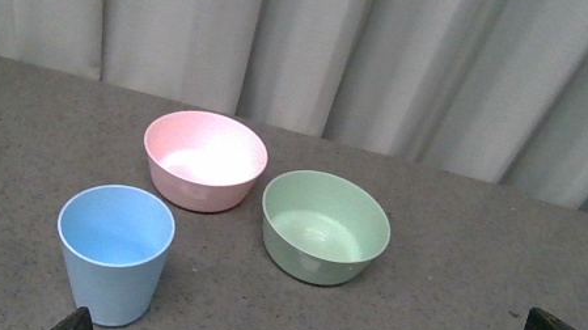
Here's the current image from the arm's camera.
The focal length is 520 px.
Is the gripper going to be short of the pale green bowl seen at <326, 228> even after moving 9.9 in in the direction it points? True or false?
True.

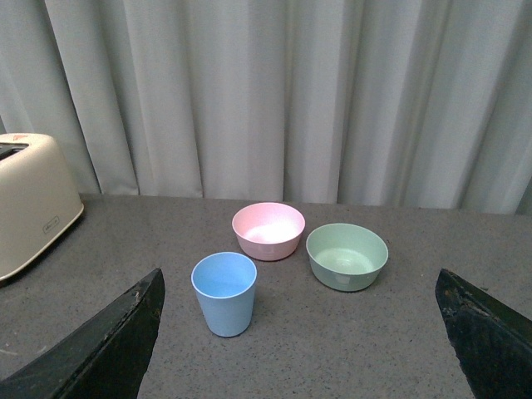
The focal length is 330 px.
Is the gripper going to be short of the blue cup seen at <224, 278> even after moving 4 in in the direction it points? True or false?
True.

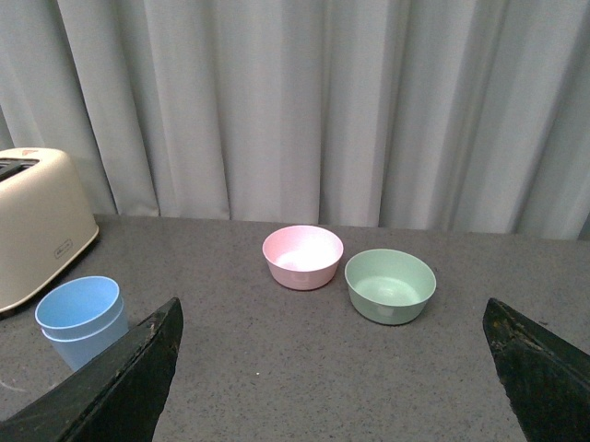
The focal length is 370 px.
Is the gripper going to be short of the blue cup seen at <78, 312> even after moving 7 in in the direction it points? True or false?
True.

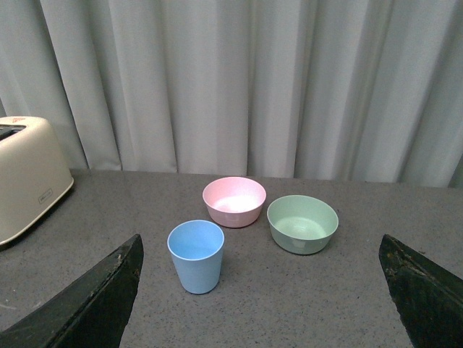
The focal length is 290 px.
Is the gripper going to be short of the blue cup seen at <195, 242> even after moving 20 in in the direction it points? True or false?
False.

